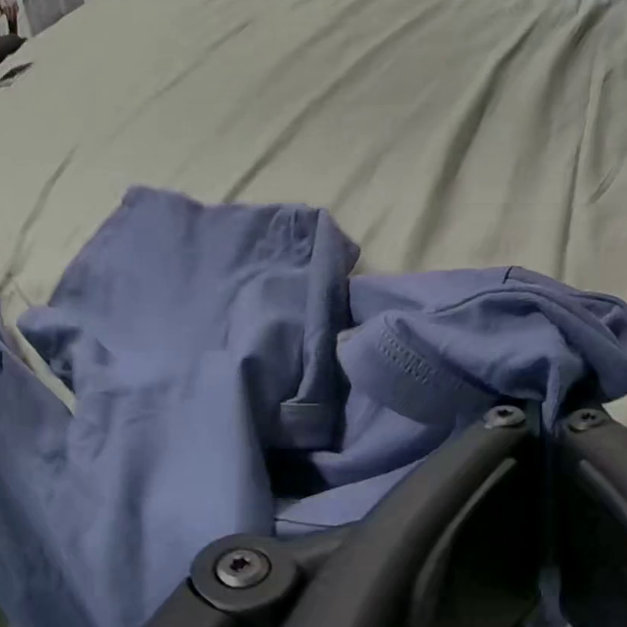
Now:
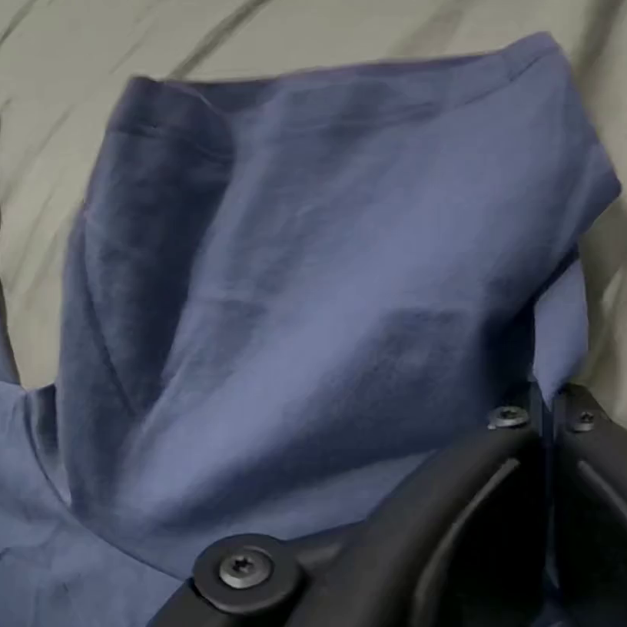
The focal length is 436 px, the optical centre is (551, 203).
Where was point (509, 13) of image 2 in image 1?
[400, 165]
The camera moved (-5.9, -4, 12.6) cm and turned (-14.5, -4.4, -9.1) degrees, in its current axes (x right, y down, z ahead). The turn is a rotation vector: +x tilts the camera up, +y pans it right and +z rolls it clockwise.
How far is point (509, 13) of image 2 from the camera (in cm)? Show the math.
Match in image 1: (400, 165)
Lens distortion: too large to triangulate
Estimated depth: about 17.8 cm
